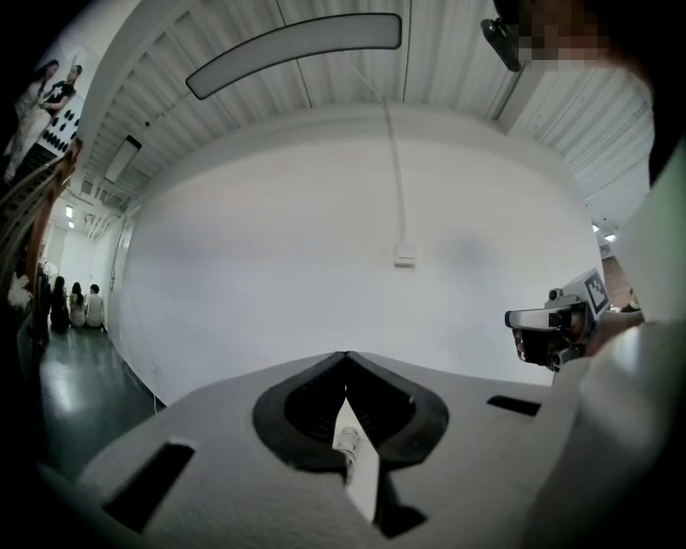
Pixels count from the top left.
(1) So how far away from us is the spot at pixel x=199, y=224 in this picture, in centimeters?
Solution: 87.8 cm
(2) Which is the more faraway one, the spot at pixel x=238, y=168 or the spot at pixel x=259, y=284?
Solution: The spot at pixel x=238, y=168
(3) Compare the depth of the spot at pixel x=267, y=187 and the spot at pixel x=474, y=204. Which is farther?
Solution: The spot at pixel x=267, y=187
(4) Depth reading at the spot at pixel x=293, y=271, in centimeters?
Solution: 71.1 cm
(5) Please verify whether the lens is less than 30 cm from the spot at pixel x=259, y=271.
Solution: Nope
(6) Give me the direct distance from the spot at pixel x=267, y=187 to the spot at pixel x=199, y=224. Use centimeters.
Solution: 57.7 cm
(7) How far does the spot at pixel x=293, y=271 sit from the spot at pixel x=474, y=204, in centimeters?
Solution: 95.6 cm
